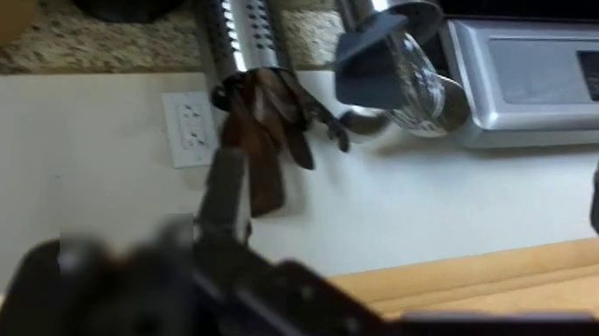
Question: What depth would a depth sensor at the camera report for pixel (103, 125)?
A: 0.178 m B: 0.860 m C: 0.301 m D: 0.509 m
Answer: B: 0.860 m

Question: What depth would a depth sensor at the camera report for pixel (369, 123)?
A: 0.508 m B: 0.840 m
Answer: B: 0.840 m

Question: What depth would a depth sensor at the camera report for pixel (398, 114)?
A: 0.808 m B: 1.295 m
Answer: A: 0.808 m

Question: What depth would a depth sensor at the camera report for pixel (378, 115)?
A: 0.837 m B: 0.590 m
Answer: A: 0.837 m

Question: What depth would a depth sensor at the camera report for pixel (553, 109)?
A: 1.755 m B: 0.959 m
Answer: B: 0.959 m

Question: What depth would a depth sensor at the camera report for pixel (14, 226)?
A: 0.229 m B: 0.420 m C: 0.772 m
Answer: C: 0.772 m

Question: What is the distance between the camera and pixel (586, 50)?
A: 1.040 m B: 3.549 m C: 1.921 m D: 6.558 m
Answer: A: 1.040 m

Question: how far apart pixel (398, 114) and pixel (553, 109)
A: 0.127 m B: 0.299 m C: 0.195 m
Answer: B: 0.299 m

